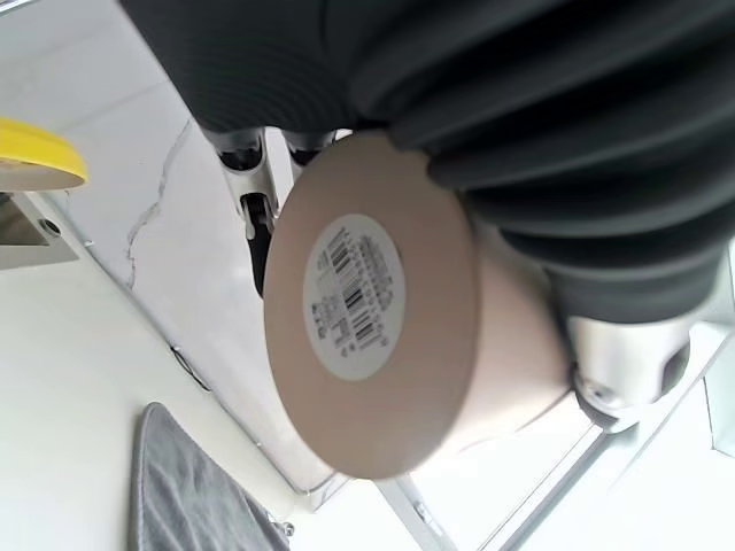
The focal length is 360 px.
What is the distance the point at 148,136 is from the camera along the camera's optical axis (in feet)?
1.990

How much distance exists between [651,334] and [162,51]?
0.104 meters

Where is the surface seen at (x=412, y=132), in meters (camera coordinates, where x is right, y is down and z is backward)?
(0.006, -0.028, -0.062)

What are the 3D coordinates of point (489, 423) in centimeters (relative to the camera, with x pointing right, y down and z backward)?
(2.3, 2.6, -7.2)

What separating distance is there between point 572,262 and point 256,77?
0.224ft

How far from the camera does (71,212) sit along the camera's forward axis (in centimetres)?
57.2

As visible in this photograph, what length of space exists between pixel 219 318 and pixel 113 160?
314mm

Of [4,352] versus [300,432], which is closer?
[300,432]

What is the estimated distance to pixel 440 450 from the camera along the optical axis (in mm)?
70

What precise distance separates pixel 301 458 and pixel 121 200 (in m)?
0.624

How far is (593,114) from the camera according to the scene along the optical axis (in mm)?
47

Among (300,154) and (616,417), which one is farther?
(300,154)

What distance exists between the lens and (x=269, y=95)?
0.245ft

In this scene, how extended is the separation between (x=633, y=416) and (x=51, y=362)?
39.8cm

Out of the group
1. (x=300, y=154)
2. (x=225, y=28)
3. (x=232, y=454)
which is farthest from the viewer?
(x=232, y=454)

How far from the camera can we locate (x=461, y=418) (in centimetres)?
6.7

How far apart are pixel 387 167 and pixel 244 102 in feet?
0.112

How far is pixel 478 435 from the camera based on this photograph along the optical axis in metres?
0.072

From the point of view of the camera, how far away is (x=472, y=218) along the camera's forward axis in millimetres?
66

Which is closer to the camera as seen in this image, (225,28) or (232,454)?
(225,28)

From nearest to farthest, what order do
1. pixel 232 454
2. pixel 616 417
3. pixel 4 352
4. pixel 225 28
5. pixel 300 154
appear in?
pixel 225 28 → pixel 616 417 → pixel 300 154 → pixel 4 352 → pixel 232 454

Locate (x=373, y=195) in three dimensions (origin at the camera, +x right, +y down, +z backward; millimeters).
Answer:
(-1, -23, -81)

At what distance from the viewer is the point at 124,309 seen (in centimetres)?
58.7
